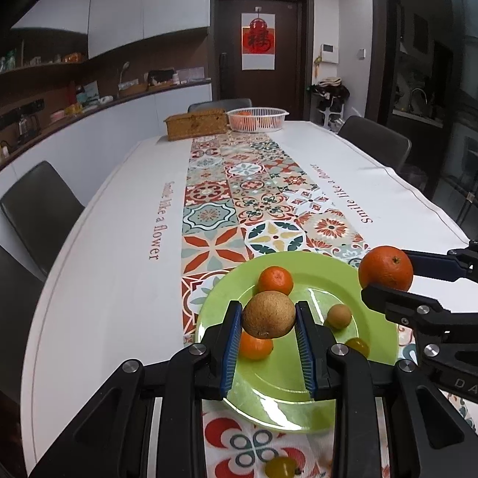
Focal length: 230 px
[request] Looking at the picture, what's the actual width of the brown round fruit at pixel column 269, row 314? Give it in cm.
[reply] 2.7
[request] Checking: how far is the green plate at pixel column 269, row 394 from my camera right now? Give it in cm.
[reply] 18.3
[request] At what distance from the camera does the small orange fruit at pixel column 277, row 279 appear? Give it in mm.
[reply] 252
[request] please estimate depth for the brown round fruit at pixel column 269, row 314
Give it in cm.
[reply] 10.9
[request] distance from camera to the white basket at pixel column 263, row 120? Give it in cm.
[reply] 83.8
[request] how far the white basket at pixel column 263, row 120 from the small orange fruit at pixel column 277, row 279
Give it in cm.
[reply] 82.3
